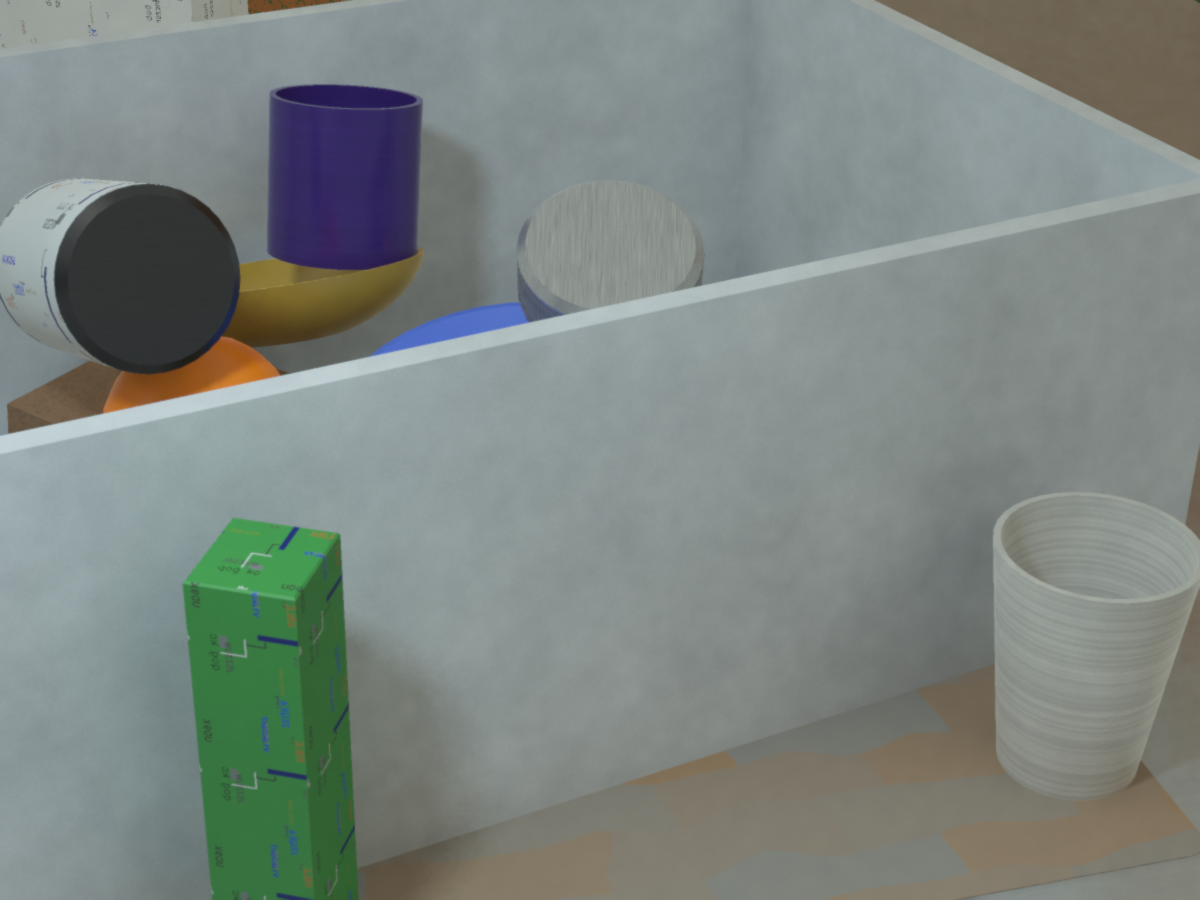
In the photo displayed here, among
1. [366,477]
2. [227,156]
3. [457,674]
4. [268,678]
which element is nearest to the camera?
[268,678]

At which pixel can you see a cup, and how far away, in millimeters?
(1082, 646), 850 millimeters

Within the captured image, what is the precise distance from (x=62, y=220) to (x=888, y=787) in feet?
1.351

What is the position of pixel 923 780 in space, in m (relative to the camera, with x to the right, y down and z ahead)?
(0.138, 0.141, 0.909)

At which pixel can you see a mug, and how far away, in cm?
[343, 175], 101.5 cm

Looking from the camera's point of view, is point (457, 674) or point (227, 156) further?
point (227, 156)

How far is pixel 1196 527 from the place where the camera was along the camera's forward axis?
1.096m

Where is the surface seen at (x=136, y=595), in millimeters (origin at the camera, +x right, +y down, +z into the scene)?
(-162, 51, 746)

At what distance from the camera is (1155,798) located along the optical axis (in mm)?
901

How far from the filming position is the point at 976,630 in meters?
0.969

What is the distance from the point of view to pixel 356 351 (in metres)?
1.207

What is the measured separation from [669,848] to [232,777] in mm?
213

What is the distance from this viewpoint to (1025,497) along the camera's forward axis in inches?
37.17

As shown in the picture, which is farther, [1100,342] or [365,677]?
[1100,342]

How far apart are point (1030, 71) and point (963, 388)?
87.9 centimetres

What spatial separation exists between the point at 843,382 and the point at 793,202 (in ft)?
1.279

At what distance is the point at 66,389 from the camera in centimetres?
99.5

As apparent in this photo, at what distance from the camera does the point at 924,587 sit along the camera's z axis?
939 millimetres

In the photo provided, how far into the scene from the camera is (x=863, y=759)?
92.1 cm
